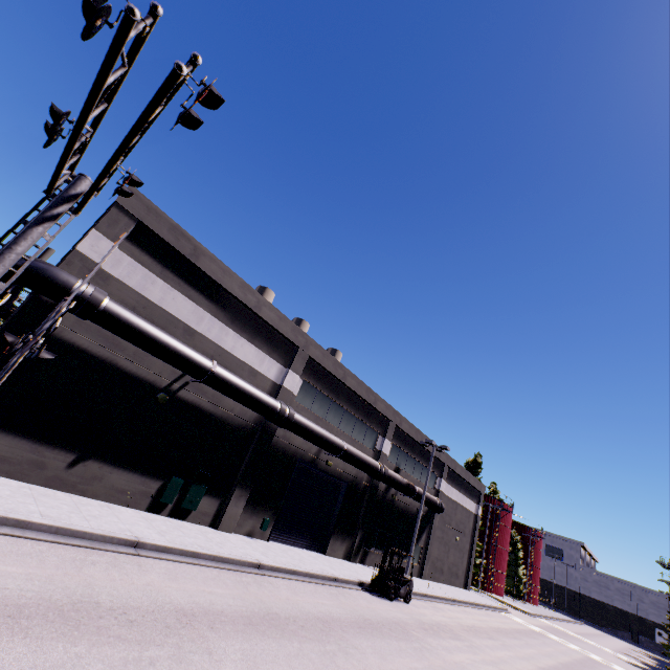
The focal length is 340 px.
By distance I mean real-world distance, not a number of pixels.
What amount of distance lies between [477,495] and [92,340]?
137 feet

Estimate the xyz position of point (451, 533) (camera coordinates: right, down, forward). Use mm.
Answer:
(11825, 20097, 33938)

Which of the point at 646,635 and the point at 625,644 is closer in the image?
the point at 625,644

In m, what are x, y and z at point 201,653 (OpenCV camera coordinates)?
(-2.47, 5.90, 6.20)

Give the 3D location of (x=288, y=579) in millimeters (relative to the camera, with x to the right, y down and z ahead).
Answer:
(-1864, 9782, 13406)

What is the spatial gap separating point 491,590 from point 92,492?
5506 centimetres

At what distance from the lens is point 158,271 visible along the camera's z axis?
1443 cm

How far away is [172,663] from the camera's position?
5.61 metres

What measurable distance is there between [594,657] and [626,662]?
450 inches

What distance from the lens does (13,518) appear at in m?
8.02

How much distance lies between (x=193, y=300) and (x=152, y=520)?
9074 millimetres

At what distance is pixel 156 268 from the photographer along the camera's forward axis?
14.4 meters

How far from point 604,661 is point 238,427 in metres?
35.2

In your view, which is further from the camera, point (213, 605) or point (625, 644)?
point (625, 644)

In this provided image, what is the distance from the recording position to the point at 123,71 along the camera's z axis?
645 centimetres

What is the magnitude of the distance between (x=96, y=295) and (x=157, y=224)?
4353mm

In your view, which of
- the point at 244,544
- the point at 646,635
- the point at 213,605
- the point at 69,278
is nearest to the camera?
the point at 213,605

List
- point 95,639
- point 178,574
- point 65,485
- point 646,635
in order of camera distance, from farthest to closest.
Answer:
1. point 646,635
2. point 65,485
3. point 178,574
4. point 95,639

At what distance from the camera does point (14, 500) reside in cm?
911

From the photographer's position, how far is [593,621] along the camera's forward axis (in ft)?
254

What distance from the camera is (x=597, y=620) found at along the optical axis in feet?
253

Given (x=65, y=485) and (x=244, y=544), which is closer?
(x=65, y=485)

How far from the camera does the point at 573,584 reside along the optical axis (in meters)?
79.7
